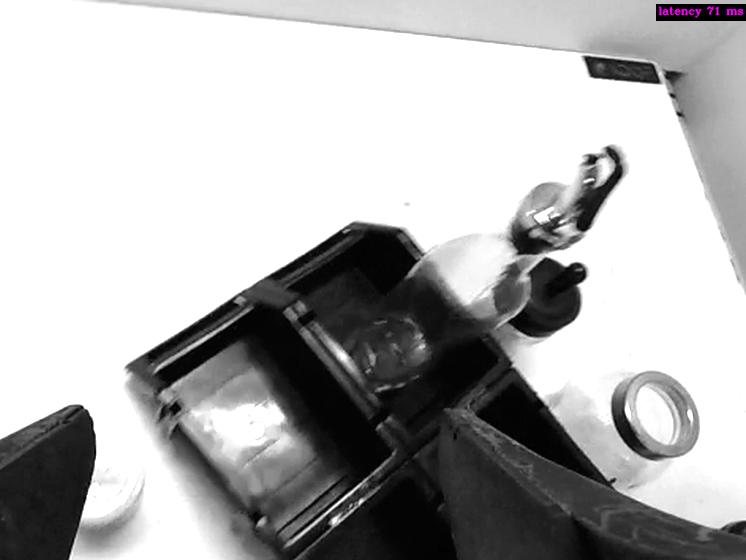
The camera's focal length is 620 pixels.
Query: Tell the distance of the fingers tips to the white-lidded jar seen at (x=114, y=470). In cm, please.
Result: 25.5
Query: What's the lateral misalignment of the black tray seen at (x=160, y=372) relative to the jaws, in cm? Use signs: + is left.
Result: 9.0
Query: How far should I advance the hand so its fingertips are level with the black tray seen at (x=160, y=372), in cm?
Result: 19.8
